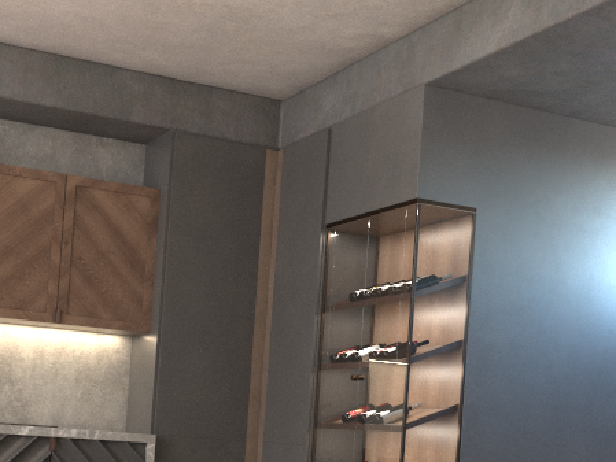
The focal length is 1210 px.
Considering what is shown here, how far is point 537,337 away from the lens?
20.3 ft

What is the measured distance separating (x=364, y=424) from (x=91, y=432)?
163 cm

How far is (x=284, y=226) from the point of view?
7339mm

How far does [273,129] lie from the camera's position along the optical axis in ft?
25.0

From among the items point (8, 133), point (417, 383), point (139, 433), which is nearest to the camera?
point (417, 383)

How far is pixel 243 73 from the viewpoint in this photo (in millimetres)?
7174

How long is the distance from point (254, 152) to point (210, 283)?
0.85 meters

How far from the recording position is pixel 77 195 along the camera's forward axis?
7167 mm

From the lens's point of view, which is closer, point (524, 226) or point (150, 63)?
point (524, 226)

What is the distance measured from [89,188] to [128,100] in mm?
553

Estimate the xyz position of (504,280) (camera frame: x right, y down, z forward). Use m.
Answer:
(0.99, 0.25, 6.15)

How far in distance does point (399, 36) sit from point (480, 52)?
0.79 metres

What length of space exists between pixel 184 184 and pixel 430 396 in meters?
2.21

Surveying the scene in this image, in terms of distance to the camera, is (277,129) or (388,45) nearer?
(388,45)

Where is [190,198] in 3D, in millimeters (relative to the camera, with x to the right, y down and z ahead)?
(-697, -187, 7292)

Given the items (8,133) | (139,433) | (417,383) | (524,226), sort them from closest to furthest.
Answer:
(417,383) → (524,226) → (139,433) → (8,133)

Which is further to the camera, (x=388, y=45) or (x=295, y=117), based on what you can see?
(x=295, y=117)

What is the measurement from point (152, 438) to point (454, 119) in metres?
2.49

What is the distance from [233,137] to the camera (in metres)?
7.49

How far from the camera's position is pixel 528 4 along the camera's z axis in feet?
17.6

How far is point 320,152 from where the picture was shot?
276 inches

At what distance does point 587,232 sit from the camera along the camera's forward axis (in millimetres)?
6419

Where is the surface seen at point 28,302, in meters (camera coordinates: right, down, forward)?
(-1.60, 0.41, 6.96)
